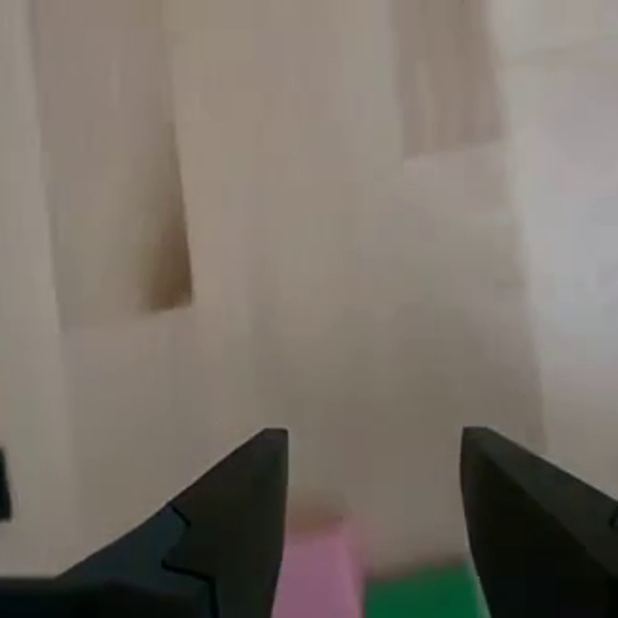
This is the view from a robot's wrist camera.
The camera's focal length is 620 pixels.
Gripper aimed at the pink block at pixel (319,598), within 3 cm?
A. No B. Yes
A.
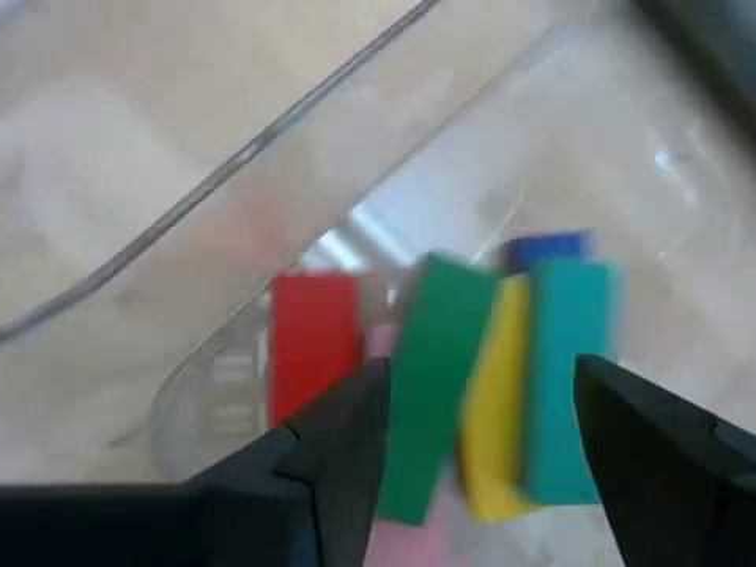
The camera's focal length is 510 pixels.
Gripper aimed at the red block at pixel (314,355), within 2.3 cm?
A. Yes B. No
B.
